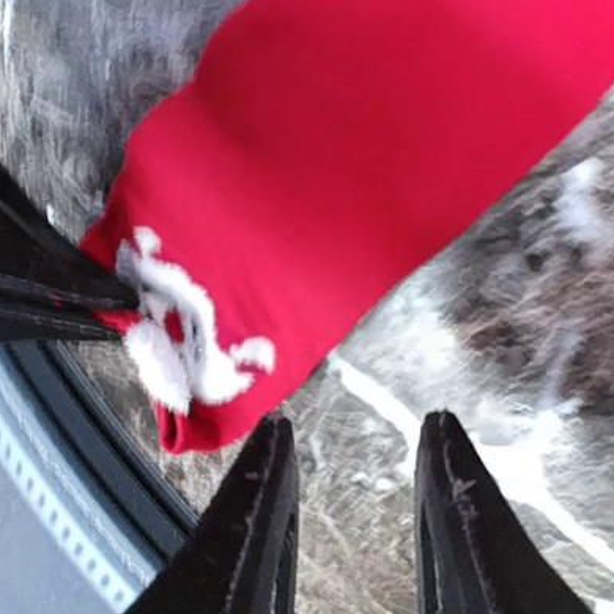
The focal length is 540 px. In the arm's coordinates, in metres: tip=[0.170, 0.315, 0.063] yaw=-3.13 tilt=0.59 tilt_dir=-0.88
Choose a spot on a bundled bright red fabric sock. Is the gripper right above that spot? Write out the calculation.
Bundled bright red fabric sock: pixel (462, 13)
Going straight down, the gripper lands at: (448, 342)
Offset right in the picture ≈ 0.004 m
Offset up in the picture ≈ 0.077 m
Picture right, in the arm's axes = (cos(yaw), sin(yaw)) = (cos(-3.13), sin(-3.13)) = (-1.000, -0.012)
Picture up, in the arm's axes = (-sin(yaw), cos(yaw)) = (0.012, -1.000)
Move = offset right · picture right + offset up · picture up = 0.004 · (-1.000, -0.012) + 0.077 · (0.012, -1.000) = (-0.003, -0.077) m
Goal = tip + move = (0.170, 0.315) + (-0.003, -0.077) = (0.167, 0.238) m
Distance to move = √((-0.003)² + (-0.077)²) = 0.077 m
Lined up (within 0.02 m)? 0.077 ≥ 0.02, so no
